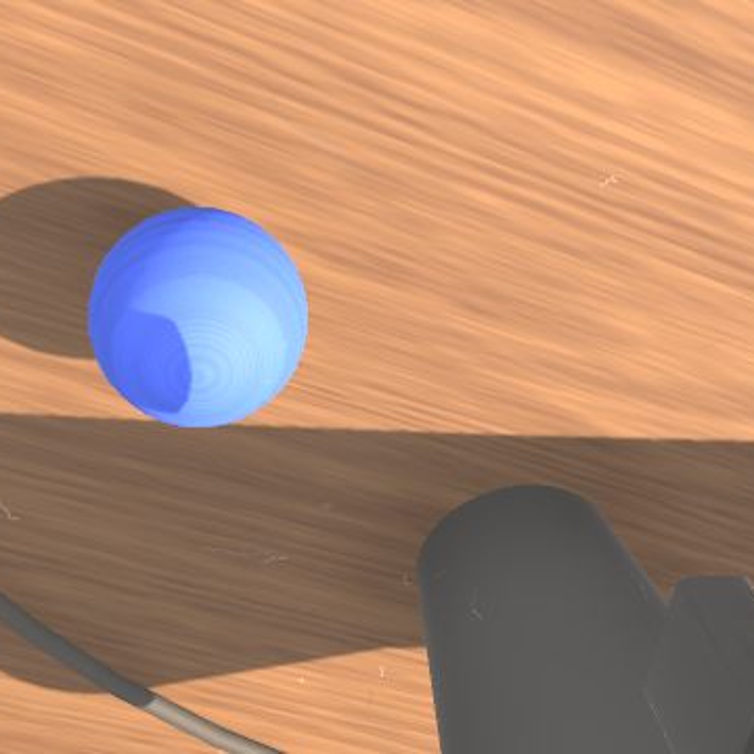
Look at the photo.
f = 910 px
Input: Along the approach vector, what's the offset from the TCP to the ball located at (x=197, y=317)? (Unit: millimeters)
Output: Counting only the direction the gripper points, the ball located at (x=197, y=317) is ahead of the jaw tips by 64 mm.
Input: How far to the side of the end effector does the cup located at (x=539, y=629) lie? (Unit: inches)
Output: The left/right gap between the gripper fingers and the cup located at (x=539, y=629) measures 2.5 in to the right.
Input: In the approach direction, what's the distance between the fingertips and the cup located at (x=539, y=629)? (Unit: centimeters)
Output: Only counting the approach direction, the cup located at (x=539, y=629) is forward of the fingertip plane by 5.8 cm.
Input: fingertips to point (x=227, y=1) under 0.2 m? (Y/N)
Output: Y
